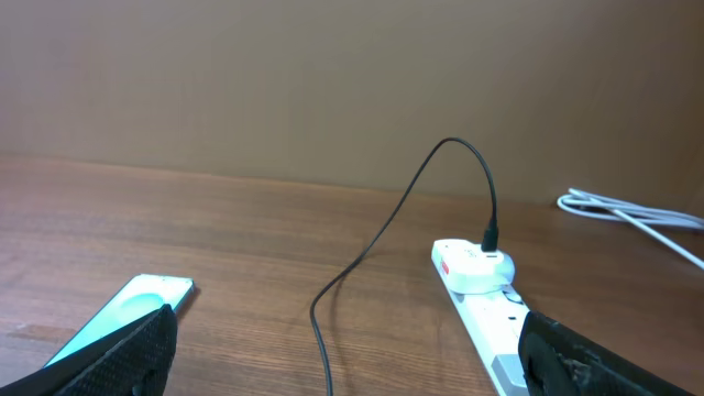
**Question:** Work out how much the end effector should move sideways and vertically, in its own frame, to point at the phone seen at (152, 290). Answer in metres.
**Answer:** The alignment correction needed for the phone seen at (152, 290) in the gripper's own frame is 0.199 m to the left and 0.164 m down.

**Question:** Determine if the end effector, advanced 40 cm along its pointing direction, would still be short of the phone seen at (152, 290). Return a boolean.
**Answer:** False

